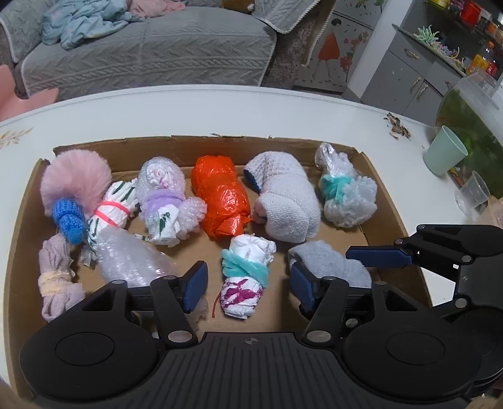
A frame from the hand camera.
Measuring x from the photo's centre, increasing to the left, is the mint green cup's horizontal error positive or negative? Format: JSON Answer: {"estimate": "negative"}
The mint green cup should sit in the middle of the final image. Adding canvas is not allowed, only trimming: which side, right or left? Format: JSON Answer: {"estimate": "left"}
